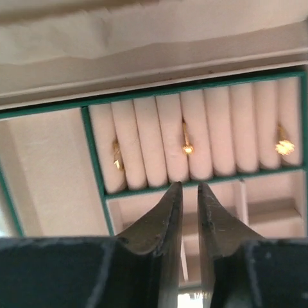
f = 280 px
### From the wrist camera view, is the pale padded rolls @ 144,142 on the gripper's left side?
Yes.

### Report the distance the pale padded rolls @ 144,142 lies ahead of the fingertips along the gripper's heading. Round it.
5 centimeters.

